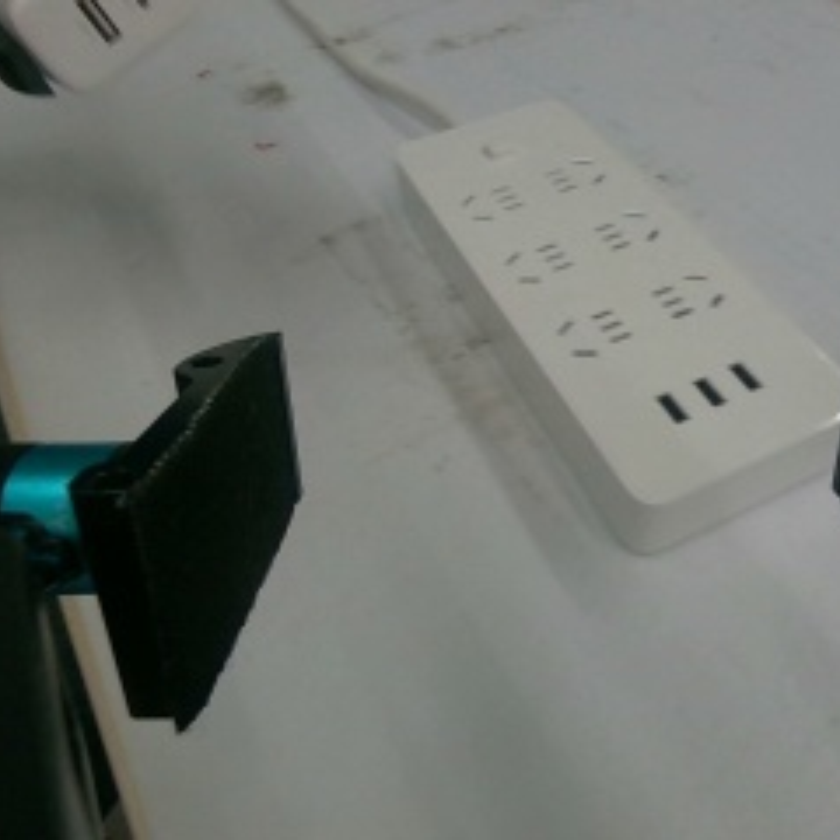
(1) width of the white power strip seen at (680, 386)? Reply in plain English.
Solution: 9.0 cm or so.
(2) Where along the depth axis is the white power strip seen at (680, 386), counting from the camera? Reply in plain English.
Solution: The depth is 24.5 cm.
